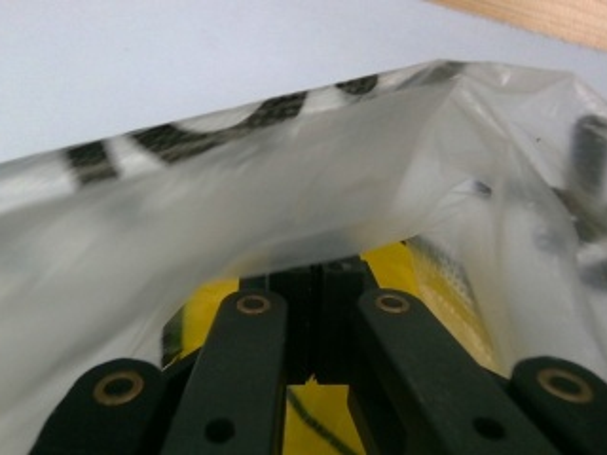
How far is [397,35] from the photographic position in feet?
0.48

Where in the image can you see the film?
(158, 236)

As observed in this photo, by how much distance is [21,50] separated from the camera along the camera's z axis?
16.5 cm

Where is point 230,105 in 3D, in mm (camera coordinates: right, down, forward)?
(-26, -44, 146)

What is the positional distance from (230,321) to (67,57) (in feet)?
0.49

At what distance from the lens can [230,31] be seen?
0.16 m

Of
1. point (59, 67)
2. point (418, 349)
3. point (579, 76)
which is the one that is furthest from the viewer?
point (59, 67)

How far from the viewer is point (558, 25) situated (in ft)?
0.52

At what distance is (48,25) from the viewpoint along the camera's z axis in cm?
16.7

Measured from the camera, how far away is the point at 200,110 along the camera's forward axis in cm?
14.5

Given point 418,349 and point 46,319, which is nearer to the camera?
point 418,349

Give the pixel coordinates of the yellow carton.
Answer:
(403, 272)

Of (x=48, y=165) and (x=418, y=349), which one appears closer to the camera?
(x=418, y=349)

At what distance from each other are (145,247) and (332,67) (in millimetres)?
92

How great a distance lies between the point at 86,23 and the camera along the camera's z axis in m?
0.17

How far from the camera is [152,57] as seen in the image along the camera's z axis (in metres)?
0.16

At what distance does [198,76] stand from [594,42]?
0.14m

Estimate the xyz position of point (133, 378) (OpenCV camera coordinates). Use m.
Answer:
(-0.025, 0.022, 0.058)

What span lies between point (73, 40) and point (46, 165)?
0.06m
